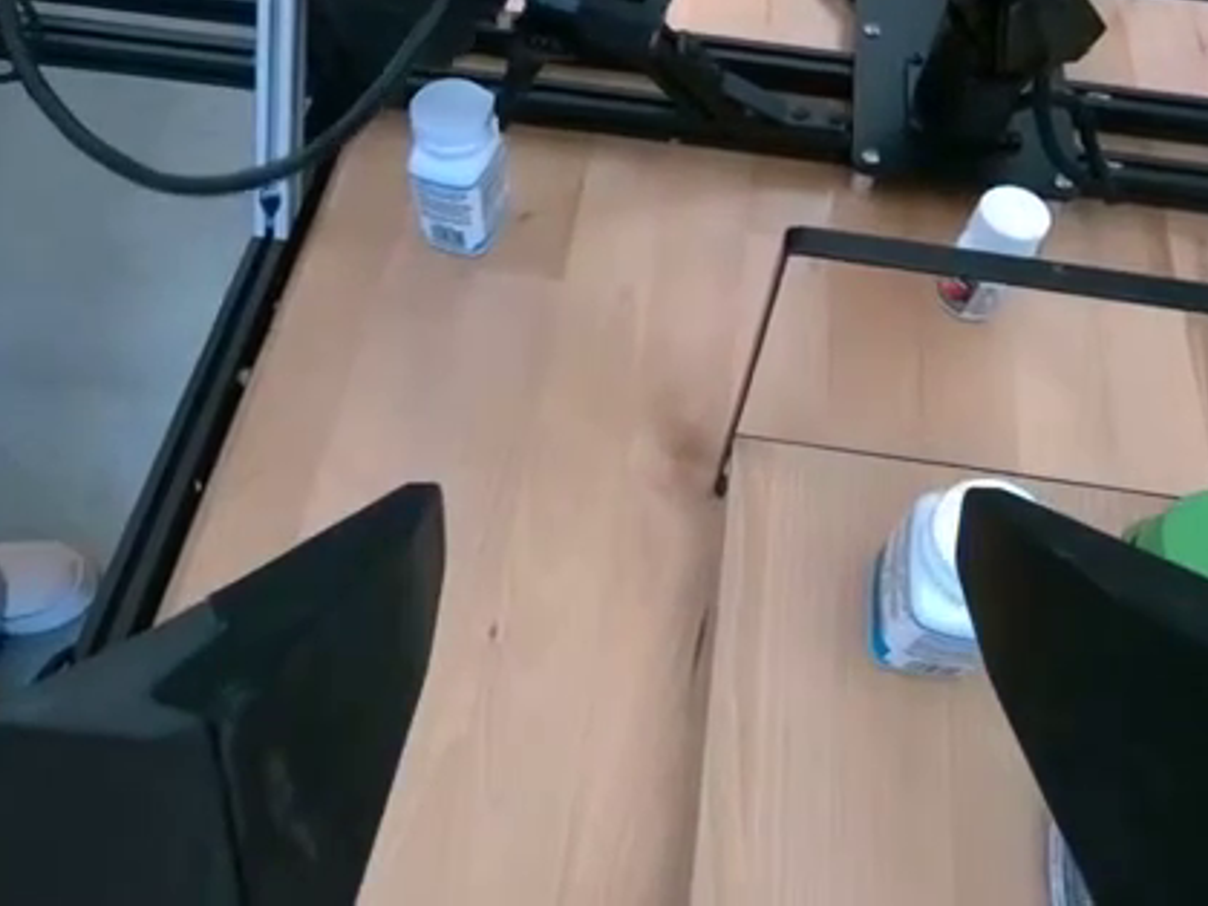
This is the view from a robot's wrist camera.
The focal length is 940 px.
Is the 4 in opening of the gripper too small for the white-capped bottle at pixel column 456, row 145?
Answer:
no
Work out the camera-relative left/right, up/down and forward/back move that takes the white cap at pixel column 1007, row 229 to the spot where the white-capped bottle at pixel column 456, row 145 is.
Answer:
left: 10.3 in / up: 1.6 in / forward: 0.4 in
